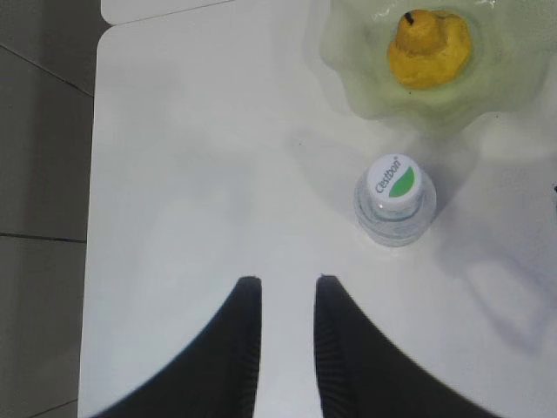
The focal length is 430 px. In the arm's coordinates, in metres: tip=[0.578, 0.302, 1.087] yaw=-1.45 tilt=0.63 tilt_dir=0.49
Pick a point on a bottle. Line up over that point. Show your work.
Bottle: pixel (395, 196)
Spot straight below the gripper: (363, 296)
Offset right in the image ≈ 0.032 m
Offset up in the image ≈ 0.060 m
Image right, in the arm's axes = (cos(yaw), sin(yaw)) = (cos(-1.45), sin(-1.45)) = (0.121, -0.993)
Image up, in the arm's axes = (-sin(yaw), cos(yaw)) = (0.993, 0.121)
Move = offset right × image right + offset up × image up = 0.032 × (0.121, -0.993) + 0.060 × (0.993, 0.121) = (0.063, -0.025) m
New position = tip + move = (0.578, 0.302) + (0.063, -0.025) = (0.641, 0.277) m
Distance to move = √(0.063² + (-0.025)²) = 0.068 m
Lined up before the move (within 0.02 m)? 0.068 ≥ 0.02, so no
